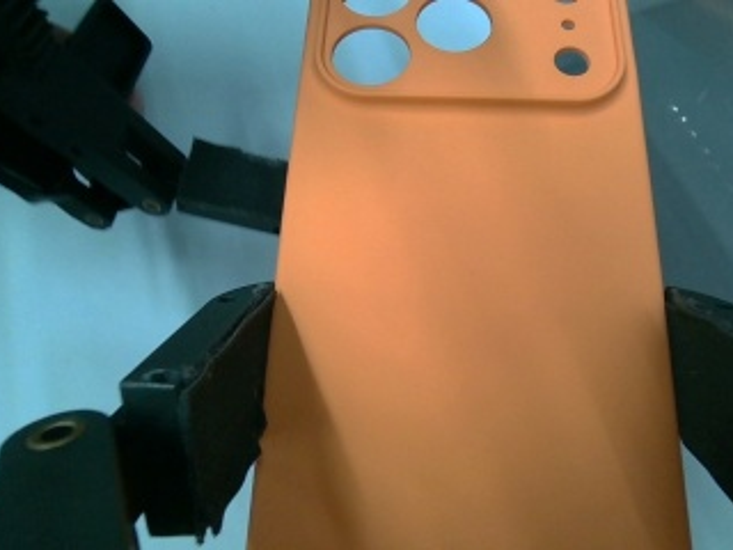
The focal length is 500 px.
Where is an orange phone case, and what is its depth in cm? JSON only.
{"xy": [473, 431], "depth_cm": 7.7}
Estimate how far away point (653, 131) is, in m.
0.20
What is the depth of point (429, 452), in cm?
7.7
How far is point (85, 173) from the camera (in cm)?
12.5
